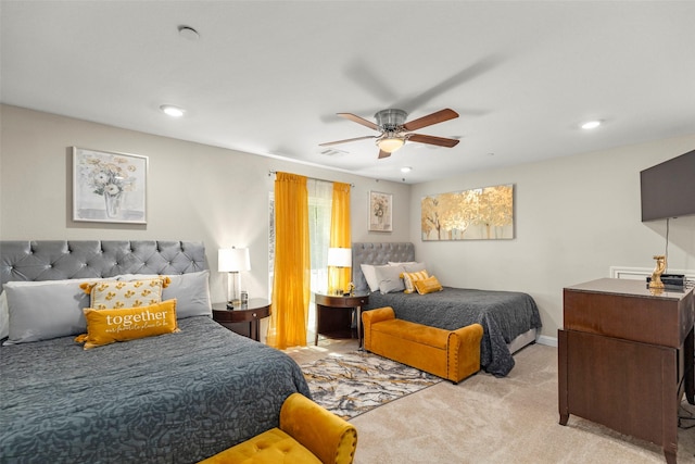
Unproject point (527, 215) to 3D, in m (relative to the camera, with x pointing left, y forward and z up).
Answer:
(-2.57, 4.68, 0.23)

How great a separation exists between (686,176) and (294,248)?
407 cm

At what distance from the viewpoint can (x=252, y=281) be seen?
13.5ft

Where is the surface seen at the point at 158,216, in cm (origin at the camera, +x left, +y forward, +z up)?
(198, 343, 16)

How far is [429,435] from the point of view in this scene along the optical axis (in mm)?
2371

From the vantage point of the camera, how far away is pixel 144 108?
2762 millimetres

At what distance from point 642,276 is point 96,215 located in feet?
18.9

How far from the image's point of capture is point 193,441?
1513 mm

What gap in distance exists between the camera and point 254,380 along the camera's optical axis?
174 cm

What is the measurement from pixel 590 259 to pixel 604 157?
1266mm

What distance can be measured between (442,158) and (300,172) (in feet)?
6.38

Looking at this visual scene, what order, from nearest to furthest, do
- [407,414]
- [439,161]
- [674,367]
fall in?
[674,367]
[407,414]
[439,161]

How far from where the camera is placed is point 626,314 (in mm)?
2178

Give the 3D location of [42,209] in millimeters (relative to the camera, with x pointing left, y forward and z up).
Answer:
(2624, 2826, 196)

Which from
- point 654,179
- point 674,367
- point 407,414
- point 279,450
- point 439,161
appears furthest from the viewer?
point 439,161

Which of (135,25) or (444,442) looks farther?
(444,442)

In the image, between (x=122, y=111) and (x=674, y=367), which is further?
(x=122, y=111)

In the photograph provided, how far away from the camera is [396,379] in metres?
3.30

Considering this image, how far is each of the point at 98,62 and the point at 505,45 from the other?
2.49 meters

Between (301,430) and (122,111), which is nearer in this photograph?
(301,430)

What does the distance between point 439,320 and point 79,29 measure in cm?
391

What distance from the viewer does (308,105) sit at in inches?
107

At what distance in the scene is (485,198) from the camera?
16.7 ft
